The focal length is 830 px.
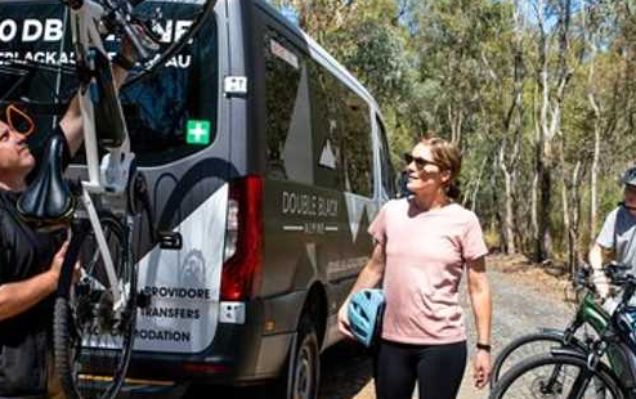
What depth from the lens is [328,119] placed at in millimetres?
5851

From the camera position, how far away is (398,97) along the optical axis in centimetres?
3133

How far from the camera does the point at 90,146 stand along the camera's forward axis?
3.52 meters

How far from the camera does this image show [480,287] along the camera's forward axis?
3714 millimetres

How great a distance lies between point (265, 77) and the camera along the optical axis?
14.5ft

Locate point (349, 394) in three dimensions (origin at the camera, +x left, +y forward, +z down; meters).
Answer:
(-0.26, 6.68, 1.59)

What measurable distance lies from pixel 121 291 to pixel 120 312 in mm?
91

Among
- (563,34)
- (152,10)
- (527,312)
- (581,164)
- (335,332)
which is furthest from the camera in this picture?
(581,164)

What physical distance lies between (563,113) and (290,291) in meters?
31.9

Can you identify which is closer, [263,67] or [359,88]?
[263,67]

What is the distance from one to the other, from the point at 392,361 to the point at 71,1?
80.6 inches

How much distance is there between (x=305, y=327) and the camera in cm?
506

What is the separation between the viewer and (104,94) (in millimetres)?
3580

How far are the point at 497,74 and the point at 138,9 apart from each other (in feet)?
99.0

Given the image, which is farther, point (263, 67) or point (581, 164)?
point (581, 164)

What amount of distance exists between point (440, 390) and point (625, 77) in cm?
2371

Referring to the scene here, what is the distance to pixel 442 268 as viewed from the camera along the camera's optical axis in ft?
12.1

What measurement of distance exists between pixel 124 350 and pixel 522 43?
2565 cm

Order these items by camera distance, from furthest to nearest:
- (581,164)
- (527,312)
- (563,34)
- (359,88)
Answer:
1. (581,164)
2. (563,34)
3. (527,312)
4. (359,88)

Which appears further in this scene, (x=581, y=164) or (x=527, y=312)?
(x=581, y=164)

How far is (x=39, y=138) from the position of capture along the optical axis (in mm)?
4280

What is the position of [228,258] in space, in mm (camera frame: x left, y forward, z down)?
(435, 4040, 286)

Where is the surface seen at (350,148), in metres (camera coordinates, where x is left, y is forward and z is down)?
(-0.26, 6.57, -0.40)
